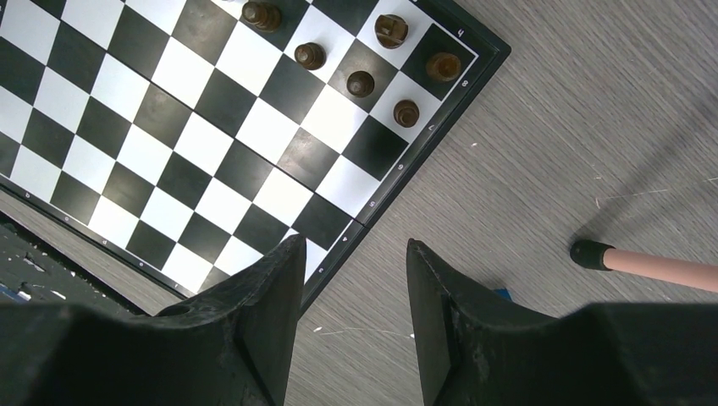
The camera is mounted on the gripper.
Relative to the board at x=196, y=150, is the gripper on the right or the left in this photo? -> Right
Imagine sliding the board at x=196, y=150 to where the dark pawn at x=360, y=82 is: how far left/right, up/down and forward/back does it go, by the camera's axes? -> Right: 111 millimetres, up: 36 millimetres and back: 30 millimetres
